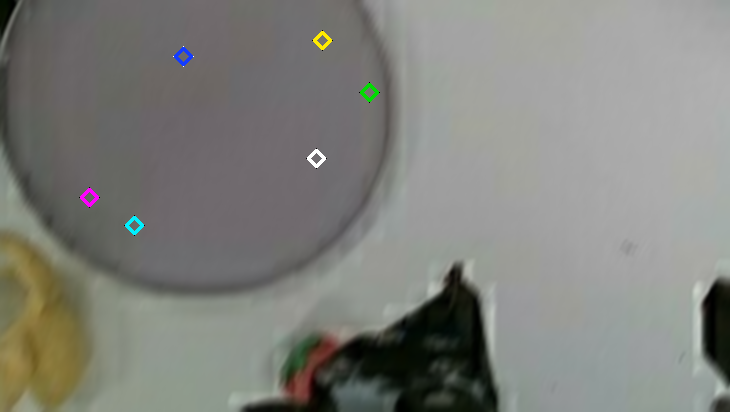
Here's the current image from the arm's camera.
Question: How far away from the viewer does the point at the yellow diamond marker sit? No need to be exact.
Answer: It's roughly 51 centimetres from the lens.

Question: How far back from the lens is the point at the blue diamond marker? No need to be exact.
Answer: Roughly 51 centimetres from the viewpoint.

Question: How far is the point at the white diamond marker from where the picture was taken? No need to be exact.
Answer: 51 centimetres, roughly.

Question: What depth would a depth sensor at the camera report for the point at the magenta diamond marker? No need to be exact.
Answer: Approximately 52 centimetres.

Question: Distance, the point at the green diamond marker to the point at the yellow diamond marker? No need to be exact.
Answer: Best guess: 4 centimetres.

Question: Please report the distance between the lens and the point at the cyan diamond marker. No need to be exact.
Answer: Looks like 52 centimetres.

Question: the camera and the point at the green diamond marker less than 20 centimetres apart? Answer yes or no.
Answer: no

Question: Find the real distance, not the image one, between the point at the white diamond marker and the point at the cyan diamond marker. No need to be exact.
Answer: ~11 centimetres

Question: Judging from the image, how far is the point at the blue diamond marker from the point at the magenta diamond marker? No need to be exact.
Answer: Estimated: 10 centimetres.

